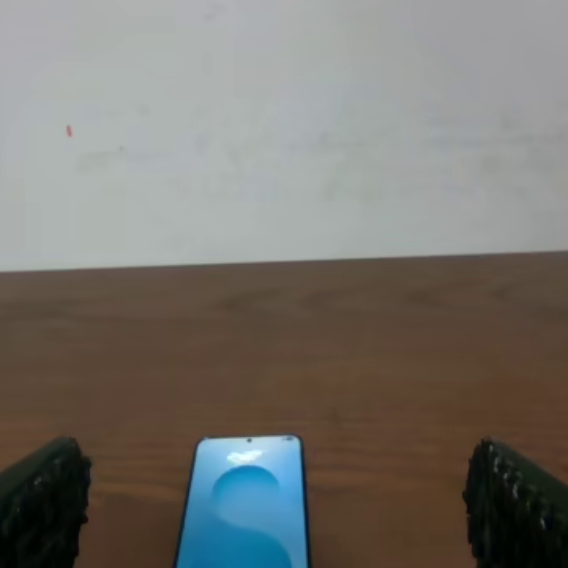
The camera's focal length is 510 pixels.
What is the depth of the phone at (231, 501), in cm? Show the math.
Actual span ≈ 7.2 cm
Endpoints: (186, 501), (305, 501)
Apparent span = 305 - 186 = 119 px
Depth = focal length × actual span / apparent span = 510 × 7.2 / 119 = 30.9 cm
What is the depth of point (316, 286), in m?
0.577
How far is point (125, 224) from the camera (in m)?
0.605
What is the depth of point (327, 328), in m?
0.499
